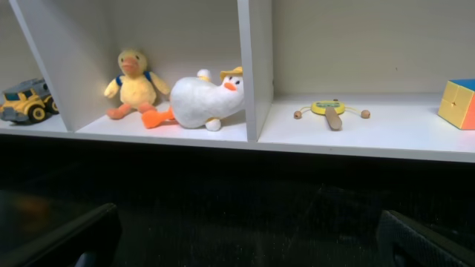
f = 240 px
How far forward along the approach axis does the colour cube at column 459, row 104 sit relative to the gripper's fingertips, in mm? about 220 millimetres
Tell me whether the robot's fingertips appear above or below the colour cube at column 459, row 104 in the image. below
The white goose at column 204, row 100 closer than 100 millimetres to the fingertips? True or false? false
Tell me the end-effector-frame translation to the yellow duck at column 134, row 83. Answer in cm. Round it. left by 20 centimetres, then down by 5 centimetres, then forward by 37 centimetres
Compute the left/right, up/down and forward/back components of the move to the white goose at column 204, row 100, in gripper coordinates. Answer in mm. left by 50 millimetres, then down by 45 millimetres, then forward by 252 millimetres
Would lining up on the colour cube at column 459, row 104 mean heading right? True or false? true
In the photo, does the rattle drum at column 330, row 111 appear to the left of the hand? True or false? false
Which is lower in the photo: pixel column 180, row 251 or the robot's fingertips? pixel column 180, row 251
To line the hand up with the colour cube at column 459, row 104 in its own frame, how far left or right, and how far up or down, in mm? right by 278 millimetres, then down by 37 millimetres
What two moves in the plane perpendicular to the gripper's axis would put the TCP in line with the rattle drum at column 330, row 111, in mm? right by 135 millimetres, then down by 66 millimetres
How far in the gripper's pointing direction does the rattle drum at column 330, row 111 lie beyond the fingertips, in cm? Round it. about 27 centimetres
